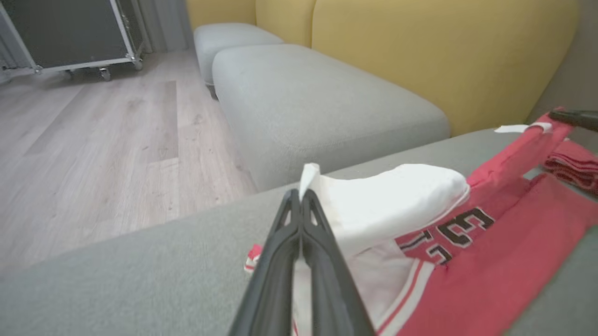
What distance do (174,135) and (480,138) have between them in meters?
1.256

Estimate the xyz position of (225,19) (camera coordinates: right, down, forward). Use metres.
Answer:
(-0.686, -1.503, 2.117)

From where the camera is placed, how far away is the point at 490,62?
0.580 metres

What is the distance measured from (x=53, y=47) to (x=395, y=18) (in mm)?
2319

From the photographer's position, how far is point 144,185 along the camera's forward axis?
87.2 centimetres

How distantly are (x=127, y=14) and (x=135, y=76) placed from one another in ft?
1.734

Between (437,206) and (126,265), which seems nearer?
(437,206)

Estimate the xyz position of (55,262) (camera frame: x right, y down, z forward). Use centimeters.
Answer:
(-29.4, 10.3, 26.0)

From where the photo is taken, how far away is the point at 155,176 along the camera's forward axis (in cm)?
91.7

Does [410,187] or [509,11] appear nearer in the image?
[410,187]

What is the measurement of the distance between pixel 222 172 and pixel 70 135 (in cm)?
94.8

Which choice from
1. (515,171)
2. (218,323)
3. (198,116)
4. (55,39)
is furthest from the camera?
(55,39)

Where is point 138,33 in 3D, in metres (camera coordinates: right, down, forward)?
(-1.621, -1.469, 2.233)

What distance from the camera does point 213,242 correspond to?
0.885ft

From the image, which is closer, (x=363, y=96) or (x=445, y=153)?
(x=445, y=153)

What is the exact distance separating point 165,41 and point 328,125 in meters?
3.098

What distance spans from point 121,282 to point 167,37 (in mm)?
3311

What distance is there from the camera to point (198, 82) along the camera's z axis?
5.990 feet

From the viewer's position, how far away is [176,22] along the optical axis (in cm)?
261.4

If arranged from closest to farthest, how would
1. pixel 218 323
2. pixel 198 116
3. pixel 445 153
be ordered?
pixel 218 323 → pixel 445 153 → pixel 198 116

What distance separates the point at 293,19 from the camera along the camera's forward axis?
4.903ft

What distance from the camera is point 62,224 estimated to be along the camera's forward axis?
0.719 meters

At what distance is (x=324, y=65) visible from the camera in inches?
35.86
